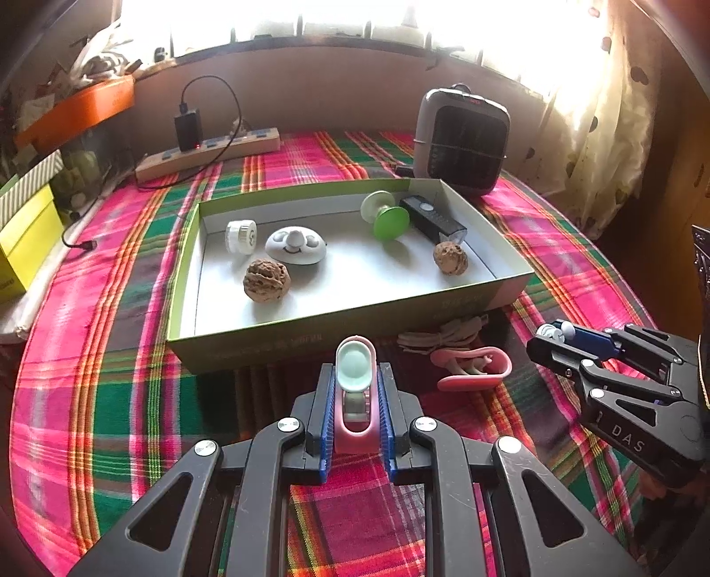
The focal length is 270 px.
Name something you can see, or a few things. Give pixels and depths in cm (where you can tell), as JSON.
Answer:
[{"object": "spotted curtain", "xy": [608, 132]}, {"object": "power strip", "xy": [208, 155], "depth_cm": 33.7}]

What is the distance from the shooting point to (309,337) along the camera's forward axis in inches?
5.43

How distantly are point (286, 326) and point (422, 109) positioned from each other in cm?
28.6

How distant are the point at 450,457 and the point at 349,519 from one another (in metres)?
0.075

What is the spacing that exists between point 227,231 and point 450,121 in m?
0.258

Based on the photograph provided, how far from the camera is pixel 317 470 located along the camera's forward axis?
2.47 inches

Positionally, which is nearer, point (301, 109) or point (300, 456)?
point (300, 456)

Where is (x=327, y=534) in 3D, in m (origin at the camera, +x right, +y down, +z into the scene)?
(-0.013, 0.107, 0.092)

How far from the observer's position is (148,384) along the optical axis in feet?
0.420

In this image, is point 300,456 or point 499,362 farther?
point 499,362

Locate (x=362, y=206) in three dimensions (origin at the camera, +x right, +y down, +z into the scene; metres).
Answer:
(0.007, -0.081, 0.224)

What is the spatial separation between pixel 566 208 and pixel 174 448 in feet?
3.178

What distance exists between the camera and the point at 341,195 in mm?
237

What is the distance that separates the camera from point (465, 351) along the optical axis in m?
0.148

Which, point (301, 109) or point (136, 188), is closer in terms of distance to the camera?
point (136, 188)

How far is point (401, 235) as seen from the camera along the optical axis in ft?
0.775

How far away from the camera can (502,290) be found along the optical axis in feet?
0.557

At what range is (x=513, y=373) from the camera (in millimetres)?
156
